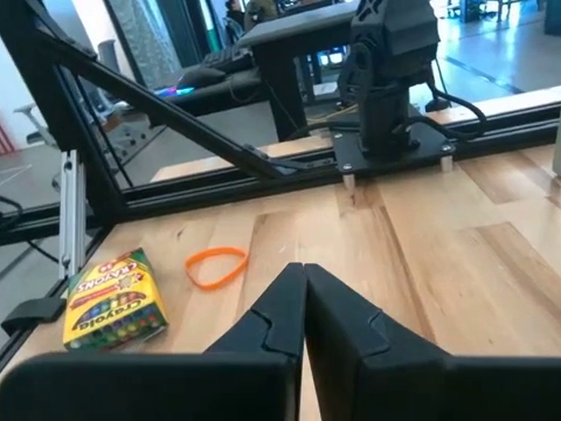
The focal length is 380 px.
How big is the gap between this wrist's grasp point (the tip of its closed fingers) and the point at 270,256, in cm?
24.7

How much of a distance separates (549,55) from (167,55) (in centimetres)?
349.2

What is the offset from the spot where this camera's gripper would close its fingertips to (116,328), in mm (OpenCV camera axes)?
(-133, 70, 175)

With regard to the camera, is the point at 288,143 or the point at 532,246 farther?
the point at 288,143

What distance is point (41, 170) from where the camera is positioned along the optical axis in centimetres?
364.7

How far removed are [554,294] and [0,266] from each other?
2.772 meters

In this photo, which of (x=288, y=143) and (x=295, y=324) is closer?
(x=295, y=324)

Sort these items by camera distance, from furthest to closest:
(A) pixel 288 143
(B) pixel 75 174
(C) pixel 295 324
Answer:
1. (A) pixel 288 143
2. (B) pixel 75 174
3. (C) pixel 295 324

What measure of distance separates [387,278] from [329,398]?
0.230 meters

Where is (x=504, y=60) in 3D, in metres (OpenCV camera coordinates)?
(2.076, -1.394, 3.537)

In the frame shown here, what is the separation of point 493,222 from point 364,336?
1.013 feet

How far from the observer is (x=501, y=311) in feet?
0.800

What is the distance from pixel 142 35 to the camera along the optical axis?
362.0 cm

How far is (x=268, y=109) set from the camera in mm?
967

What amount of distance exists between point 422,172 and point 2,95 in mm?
5117

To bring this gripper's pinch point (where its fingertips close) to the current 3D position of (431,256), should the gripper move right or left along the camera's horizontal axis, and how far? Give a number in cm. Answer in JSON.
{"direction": "right", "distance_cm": 11.3}

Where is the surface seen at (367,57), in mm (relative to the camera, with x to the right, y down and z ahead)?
(84, -147, 368)

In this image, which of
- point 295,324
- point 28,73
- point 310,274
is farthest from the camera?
point 28,73

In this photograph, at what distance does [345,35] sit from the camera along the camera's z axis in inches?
32.99

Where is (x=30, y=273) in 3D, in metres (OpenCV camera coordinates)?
(-1.402, 0.351, 2.078)

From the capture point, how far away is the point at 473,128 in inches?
17.85

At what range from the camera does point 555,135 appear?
1.366ft

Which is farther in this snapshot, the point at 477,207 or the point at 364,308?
the point at 477,207

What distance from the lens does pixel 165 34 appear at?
3633mm

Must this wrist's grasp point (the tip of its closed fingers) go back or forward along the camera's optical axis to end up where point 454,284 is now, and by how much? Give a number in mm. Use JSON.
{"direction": "forward", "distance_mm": 164}

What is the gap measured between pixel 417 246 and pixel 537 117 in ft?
0.874

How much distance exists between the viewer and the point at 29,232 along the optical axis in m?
0.514
